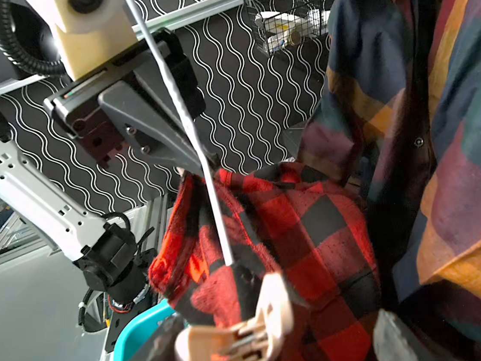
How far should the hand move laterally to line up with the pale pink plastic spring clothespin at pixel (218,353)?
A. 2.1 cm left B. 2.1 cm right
A. 2.1 cm left
